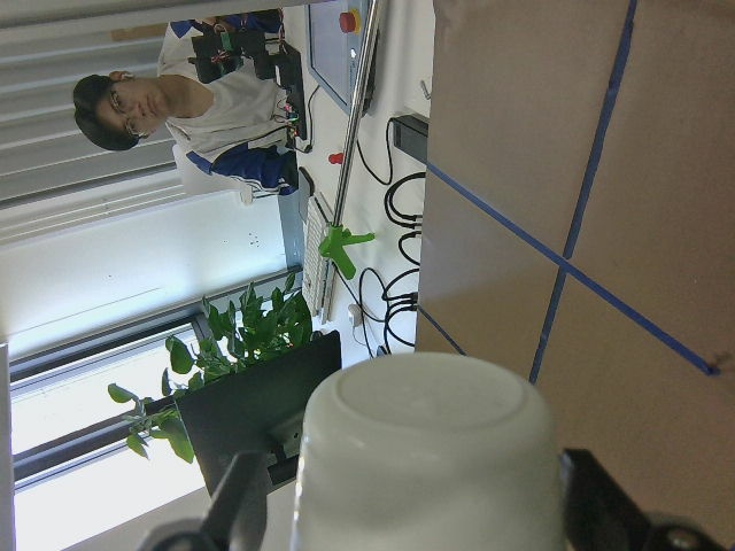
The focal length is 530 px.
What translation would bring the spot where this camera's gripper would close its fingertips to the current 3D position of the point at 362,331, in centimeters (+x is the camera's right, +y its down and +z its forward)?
(-3.0, 7.7, 113.0)

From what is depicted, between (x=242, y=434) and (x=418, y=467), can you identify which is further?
(x=242, y=434)

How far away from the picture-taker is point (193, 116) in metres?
1.445

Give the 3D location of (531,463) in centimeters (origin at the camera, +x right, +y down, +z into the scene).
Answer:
(3.7, 4.3, 12.3)

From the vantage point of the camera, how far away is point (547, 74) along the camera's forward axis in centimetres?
46.1

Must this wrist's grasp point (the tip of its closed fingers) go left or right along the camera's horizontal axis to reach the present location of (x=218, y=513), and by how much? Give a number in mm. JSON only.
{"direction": "left", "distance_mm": 45}

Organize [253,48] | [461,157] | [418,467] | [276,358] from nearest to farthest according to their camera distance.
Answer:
[418,467], [461,157], [276,358], [253,48]

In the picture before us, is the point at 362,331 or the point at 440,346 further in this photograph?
the point at 362,331

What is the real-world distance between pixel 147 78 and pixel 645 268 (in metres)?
1.304

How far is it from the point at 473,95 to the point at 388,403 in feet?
1.604

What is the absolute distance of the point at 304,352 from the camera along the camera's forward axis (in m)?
0.995

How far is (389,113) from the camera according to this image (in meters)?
0.861

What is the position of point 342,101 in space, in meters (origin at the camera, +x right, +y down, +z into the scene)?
(-0.048, -0.308, 0.945)

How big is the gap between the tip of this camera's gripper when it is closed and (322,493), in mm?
41

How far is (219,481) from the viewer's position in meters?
1.070

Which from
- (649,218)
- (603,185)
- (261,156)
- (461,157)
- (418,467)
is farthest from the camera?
(261,156)

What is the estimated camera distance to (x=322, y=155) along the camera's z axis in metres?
1.177

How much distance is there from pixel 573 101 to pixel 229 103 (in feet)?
3.897

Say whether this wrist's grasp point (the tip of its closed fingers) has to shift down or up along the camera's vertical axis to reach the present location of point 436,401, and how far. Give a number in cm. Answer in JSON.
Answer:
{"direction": "up", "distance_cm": 2.7}

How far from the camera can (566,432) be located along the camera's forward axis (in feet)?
1.949

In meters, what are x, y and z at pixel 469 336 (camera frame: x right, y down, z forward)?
(0.134, 0.083, 0.719)

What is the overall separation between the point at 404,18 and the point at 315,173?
1.820 ft

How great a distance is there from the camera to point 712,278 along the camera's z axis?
38.4cm

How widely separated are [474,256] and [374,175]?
385mm

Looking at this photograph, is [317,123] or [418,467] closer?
[418,467]

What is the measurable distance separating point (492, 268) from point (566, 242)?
5.03 inches

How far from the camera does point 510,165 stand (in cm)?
54.0
